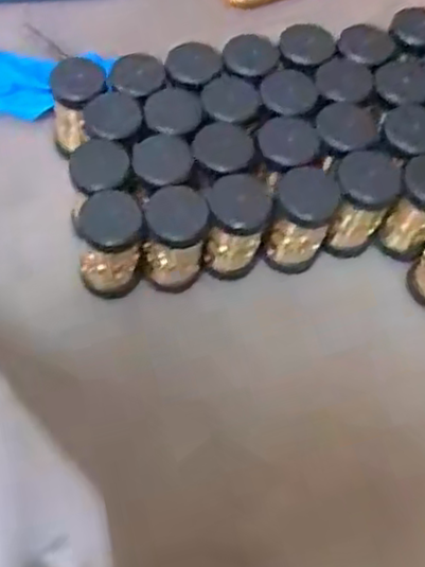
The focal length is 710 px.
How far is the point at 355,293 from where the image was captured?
0.446 metres

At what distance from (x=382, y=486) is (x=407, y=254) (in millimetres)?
133

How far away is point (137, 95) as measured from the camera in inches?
15.93

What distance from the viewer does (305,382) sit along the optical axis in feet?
1.389

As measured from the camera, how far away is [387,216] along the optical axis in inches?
16.94

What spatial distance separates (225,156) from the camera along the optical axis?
396 millimetres

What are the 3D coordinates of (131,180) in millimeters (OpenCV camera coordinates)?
(-44, -56, 381)

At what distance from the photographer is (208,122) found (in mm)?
407

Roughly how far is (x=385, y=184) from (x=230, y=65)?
11.6 centimetres

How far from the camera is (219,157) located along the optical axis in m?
0.395

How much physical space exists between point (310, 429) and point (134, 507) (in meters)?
0.105

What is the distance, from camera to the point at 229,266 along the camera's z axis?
0.422 meters

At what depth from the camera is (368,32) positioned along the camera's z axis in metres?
0.450

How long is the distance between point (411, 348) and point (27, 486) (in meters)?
0.254

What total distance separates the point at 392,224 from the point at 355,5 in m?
0.224

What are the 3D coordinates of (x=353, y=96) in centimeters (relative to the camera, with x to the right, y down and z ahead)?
(8.2, -11.1, 42.7)

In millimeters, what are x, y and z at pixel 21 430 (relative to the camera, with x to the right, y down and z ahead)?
(-73, 55, 270)

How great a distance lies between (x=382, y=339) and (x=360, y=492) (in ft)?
0.288
